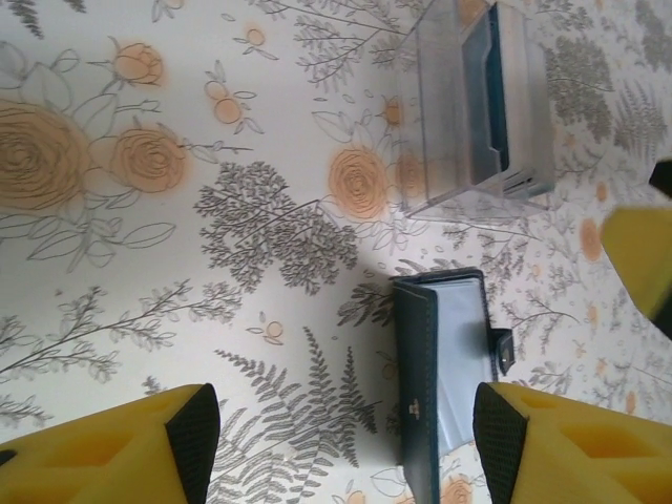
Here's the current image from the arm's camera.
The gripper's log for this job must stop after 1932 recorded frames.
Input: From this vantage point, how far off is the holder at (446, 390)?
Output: 0.247 m
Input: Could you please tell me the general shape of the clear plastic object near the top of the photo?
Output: It is roughly a rectangular box shape.
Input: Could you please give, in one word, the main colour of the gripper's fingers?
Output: Yellow
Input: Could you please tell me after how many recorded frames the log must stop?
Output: After 1932 frames
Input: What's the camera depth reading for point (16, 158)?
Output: 0.141 m
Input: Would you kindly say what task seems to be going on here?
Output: A gripper seems to be getting ready to handle the small items on the patterned surface.
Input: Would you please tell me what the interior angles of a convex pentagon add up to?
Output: The interior angles of a convex pentagon add up to 540 degrees.
